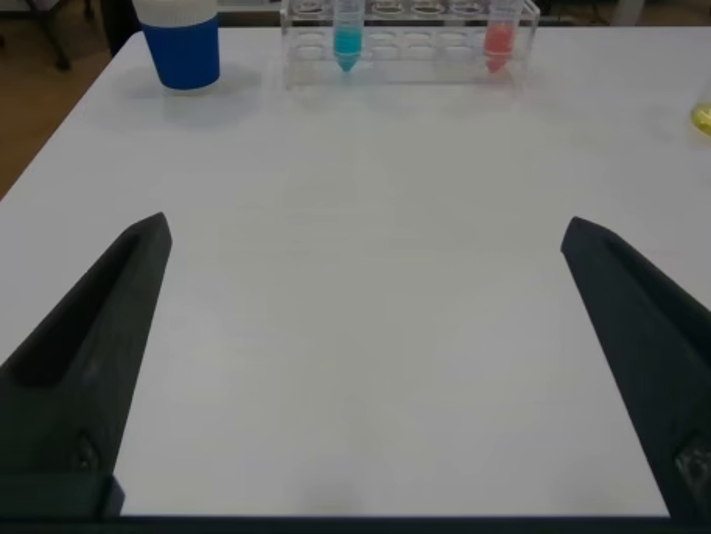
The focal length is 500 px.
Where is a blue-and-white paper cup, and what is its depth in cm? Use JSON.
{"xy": [182, 50], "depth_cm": 45.7}
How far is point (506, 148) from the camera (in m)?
0.420
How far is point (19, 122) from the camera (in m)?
1.912
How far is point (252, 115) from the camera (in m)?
0.461
